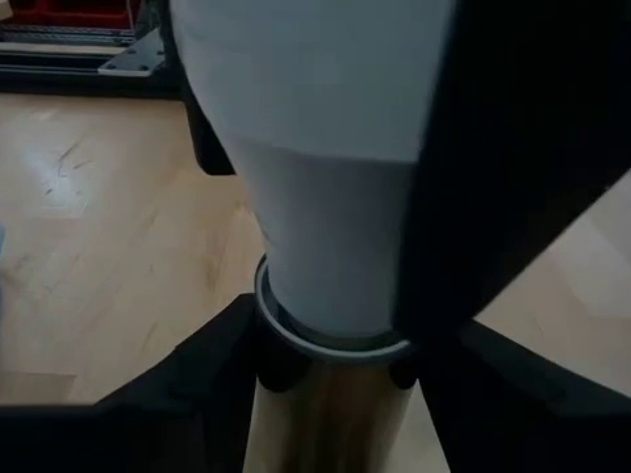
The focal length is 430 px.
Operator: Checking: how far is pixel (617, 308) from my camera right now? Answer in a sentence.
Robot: Looking through the camera, pixel (617, 308) is about 21 centimetres away.
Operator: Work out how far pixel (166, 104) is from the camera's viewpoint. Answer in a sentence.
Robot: Pixel (166, 104) has a depth from the camera of 37 centimetres.
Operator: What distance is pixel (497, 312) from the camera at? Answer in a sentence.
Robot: From the viewpoint of this photo, pixel (497, 312) is 20 centimetres away.
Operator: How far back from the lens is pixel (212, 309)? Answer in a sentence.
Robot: Pixel (212, 309) lies at roughly 19 centimetres from the camera.
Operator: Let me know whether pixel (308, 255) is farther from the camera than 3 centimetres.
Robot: Yes
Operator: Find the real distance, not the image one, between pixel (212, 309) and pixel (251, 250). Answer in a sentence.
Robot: Pixel (251, 250) lies at a distance from pixel (212, 309) of about 4 centimetres.
